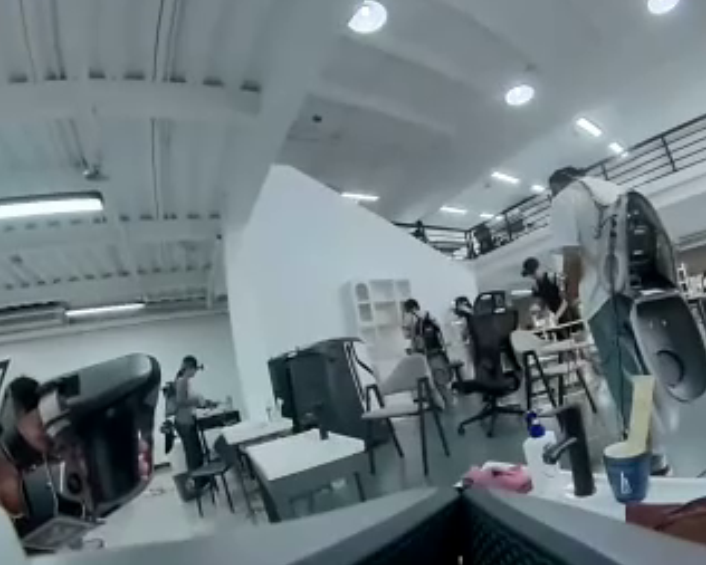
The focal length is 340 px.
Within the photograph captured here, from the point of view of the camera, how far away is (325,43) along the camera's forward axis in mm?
1594

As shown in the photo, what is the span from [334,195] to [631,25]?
5.532 meters

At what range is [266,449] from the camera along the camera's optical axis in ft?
5.372

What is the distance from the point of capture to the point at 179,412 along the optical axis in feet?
12.512

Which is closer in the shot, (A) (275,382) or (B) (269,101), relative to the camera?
(B) (269,101)

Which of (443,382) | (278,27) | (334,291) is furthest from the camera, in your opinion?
(334,291)

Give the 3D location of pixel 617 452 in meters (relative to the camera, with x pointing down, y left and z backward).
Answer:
(0.282, -0.420, -0.392)

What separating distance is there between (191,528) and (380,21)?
582.3cm

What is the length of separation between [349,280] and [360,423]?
2.121 m

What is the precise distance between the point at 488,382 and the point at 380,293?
2471mm

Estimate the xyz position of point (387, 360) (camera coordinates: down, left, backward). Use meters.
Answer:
(1.018, -0.426, -4.346)

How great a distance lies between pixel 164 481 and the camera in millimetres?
4308

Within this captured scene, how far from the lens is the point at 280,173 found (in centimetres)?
458.8

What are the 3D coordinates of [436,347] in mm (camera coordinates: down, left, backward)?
(776, -982, -3905)

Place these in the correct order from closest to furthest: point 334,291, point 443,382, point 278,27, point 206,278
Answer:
1. point 278,27
2. point 443,382
3. point 334,291
4. point 206,278

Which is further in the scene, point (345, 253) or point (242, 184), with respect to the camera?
point (345, 253)

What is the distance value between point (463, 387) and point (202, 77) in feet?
9.404

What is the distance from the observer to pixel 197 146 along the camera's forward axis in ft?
8.563

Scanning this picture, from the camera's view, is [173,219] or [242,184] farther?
[173,219]

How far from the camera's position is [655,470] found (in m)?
0.878

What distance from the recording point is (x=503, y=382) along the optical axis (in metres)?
2.321

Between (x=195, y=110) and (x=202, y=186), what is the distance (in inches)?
49.73

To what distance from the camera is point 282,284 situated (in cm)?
405.0
